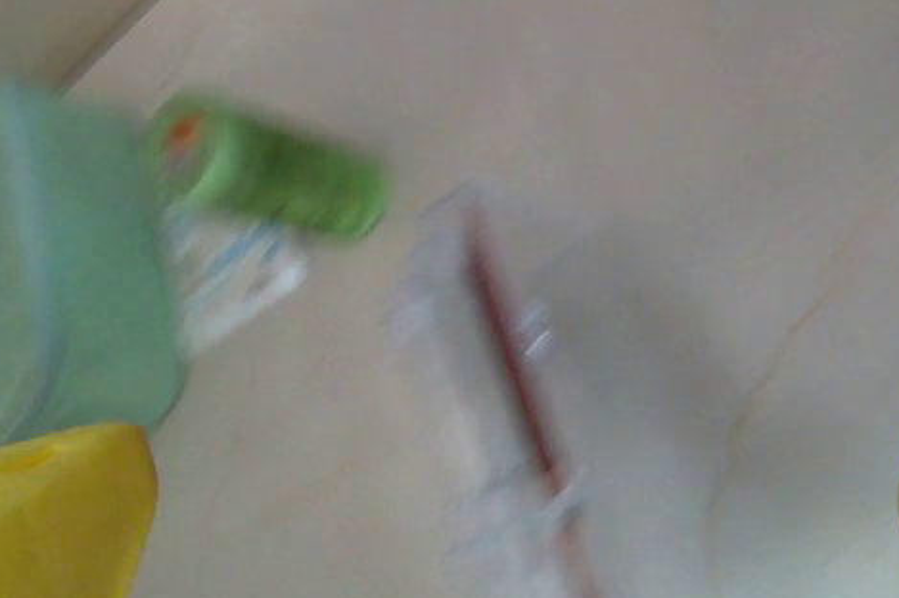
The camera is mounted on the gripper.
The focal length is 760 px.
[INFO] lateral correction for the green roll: left
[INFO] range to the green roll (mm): 319
